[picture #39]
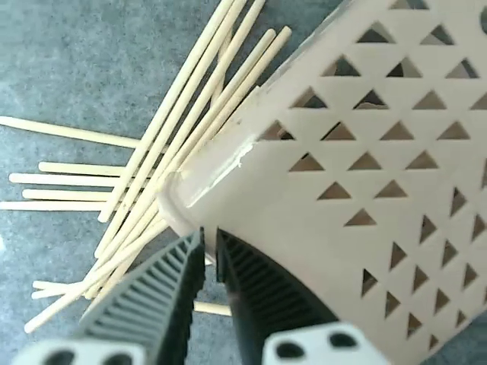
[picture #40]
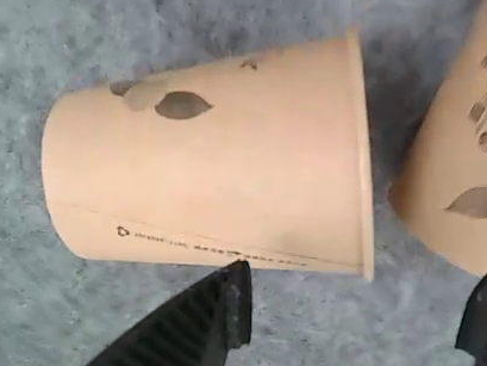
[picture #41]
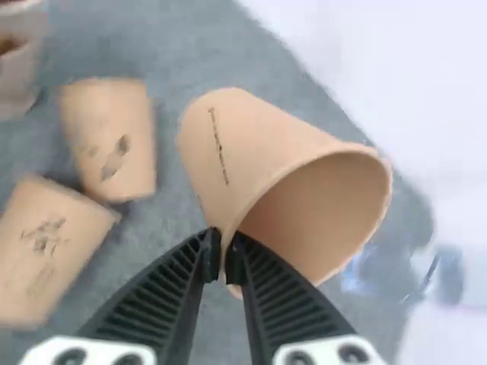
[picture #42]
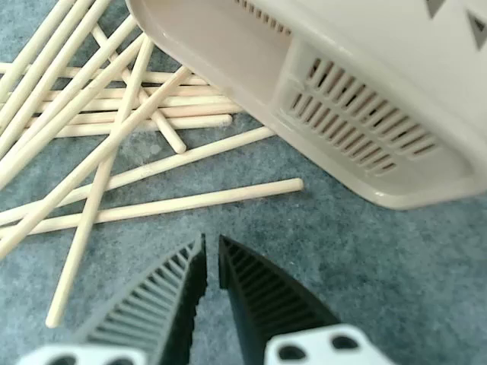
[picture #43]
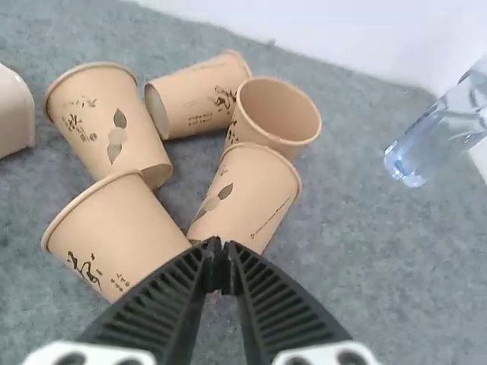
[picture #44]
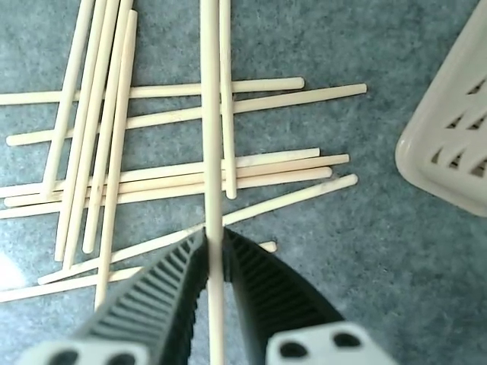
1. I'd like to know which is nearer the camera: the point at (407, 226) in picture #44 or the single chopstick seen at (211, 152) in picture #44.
single chopstick seen at (211, 152) in picture #44
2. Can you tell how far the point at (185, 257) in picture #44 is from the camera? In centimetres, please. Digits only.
11.0
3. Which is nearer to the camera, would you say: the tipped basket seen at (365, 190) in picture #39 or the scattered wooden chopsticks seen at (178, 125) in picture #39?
tipped basket
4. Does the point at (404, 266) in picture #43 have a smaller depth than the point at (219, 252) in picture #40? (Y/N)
N
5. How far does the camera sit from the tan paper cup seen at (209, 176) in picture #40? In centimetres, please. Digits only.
14.1
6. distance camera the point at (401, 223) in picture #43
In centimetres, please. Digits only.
37.3
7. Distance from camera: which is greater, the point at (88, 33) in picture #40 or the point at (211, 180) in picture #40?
point at (88, 33) in picture #40
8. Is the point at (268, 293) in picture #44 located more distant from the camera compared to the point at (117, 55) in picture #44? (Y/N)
N
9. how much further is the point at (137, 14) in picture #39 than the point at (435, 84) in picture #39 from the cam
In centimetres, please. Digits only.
6.0
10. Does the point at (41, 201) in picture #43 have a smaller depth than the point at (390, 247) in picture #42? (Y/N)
N
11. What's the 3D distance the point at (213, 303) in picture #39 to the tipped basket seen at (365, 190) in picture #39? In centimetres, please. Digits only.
12.5
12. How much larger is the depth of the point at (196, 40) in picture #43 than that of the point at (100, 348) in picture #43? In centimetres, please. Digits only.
35.4
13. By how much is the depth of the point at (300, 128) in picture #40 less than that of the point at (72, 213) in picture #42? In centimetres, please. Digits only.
2.6
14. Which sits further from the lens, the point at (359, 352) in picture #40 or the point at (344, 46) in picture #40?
point at (359, 352) in picture #40
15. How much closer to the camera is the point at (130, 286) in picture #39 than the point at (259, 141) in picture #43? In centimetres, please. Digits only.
16.4
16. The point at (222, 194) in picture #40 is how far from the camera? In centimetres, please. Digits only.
14.1
